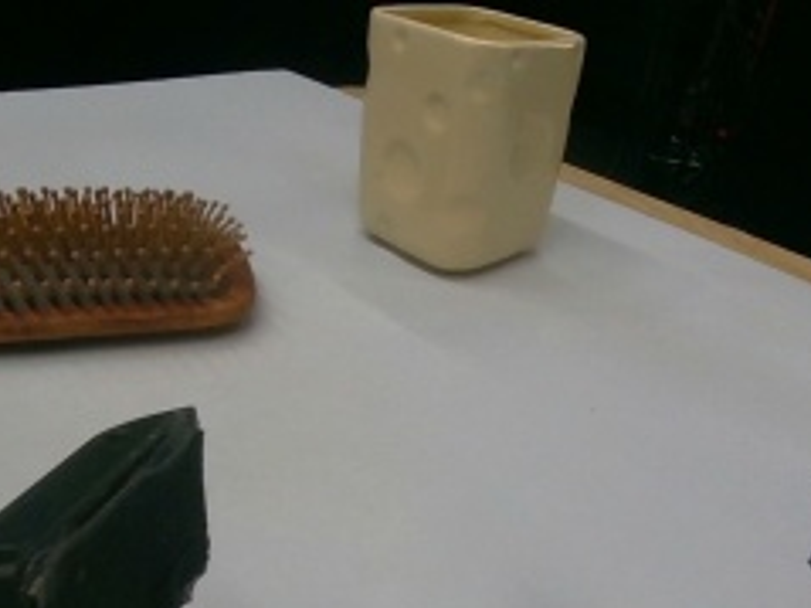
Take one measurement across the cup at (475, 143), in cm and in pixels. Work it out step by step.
Actual span ≈ 10.0 cm
Edges: (360, 120), (560, 160)
Apparent span = √((560 - 360)² + (160 - 120)²) = 204 px
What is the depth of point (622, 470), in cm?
26.3
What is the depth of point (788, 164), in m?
1.640
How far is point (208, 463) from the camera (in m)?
0.238
